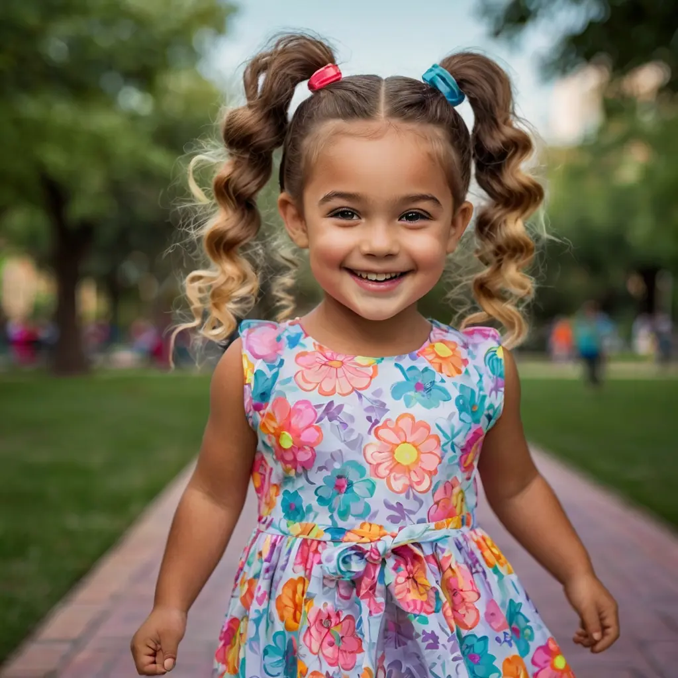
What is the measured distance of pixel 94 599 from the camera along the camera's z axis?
13.3ft

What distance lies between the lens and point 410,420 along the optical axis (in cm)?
186

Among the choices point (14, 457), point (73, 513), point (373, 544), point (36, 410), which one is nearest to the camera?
point (373, 544)

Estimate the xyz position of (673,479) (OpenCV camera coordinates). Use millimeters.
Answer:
(2488, 1046, 7090)

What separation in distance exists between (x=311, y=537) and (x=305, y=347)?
38 cm

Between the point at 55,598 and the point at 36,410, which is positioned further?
the point at 36,410

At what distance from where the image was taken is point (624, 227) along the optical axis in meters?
38.9

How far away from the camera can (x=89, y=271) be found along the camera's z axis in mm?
33031

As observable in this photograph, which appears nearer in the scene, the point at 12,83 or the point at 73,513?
the point at 73,513

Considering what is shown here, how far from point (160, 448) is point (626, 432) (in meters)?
4.90

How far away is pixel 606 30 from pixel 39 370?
69.0 feet

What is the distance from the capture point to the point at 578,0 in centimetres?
611

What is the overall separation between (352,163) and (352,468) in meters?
0.58

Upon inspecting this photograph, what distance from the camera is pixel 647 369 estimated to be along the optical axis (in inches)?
963

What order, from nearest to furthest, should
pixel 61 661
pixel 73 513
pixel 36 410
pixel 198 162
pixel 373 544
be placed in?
pixel 373 544
pixel 198 162
pixel 61 661
pixel 73 513
pixel 36 410

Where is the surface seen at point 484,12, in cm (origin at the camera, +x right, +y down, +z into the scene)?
(101, -227, 662)

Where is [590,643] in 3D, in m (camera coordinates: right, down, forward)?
(0.54, 0.66, 2.05)

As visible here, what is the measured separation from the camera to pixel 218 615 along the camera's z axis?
3.88 metres

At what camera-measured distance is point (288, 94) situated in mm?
2078

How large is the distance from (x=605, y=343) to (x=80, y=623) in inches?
628

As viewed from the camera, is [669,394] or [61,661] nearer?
[61,661]

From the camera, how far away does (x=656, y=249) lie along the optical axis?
29.1 m

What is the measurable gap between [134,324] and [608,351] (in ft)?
77.9
